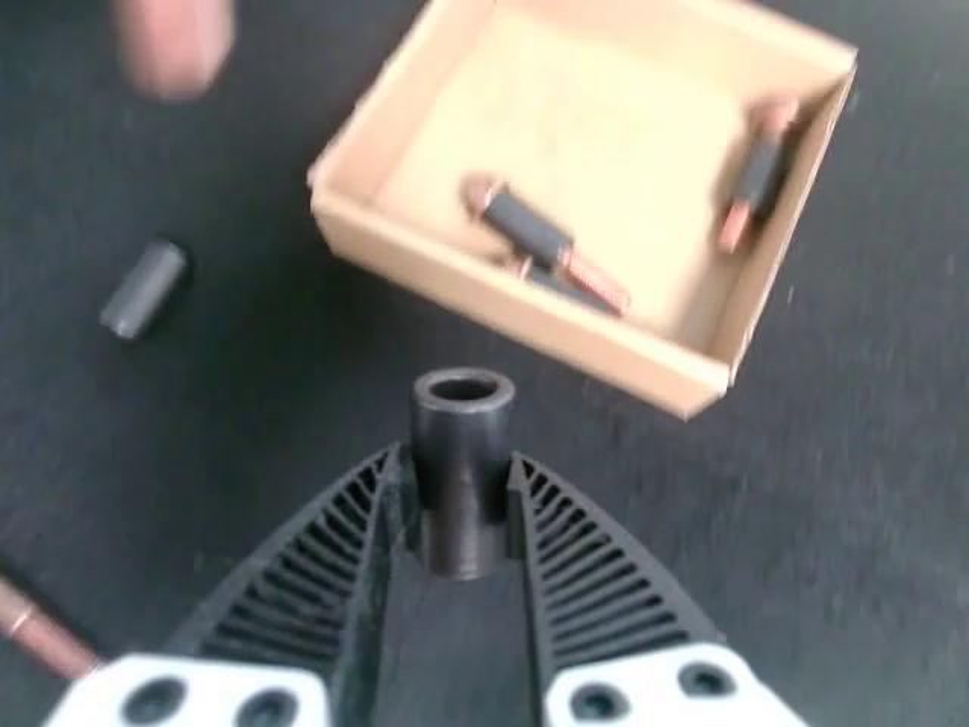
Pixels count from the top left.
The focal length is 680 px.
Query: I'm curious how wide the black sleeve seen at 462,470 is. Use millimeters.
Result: 17 millimeters
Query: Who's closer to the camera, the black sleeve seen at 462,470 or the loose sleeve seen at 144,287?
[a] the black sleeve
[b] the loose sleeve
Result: [a] the black sleeve
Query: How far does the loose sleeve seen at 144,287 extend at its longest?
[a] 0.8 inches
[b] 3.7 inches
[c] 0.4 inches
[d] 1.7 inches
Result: [d] 1.7 inches
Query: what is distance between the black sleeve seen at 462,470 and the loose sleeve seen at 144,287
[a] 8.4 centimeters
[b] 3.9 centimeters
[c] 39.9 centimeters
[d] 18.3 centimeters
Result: [d] 18.3 centimeters
